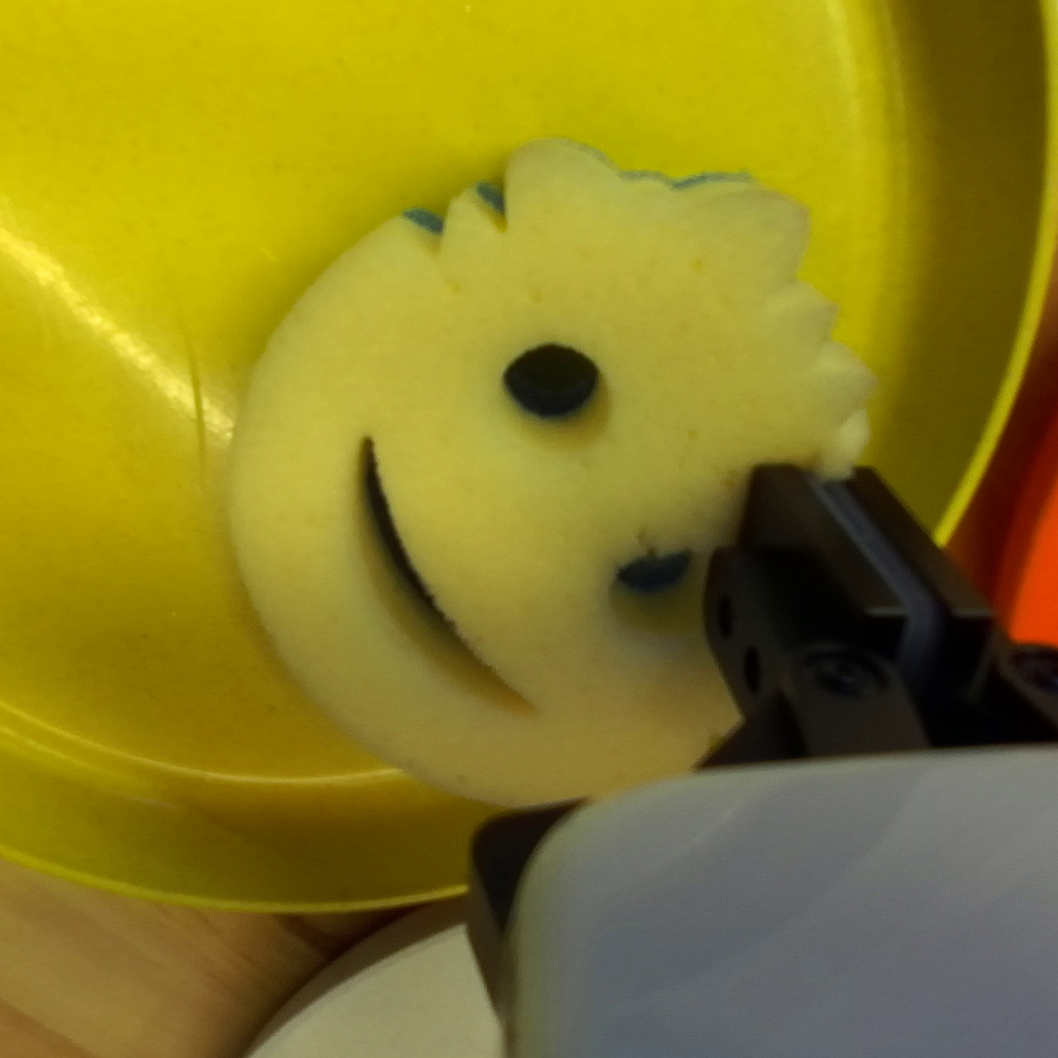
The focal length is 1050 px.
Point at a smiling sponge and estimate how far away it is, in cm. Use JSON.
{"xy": [553, 358], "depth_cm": 16.4}
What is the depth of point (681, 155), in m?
0.18
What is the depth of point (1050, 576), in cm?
21.5
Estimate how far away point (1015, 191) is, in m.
0.17
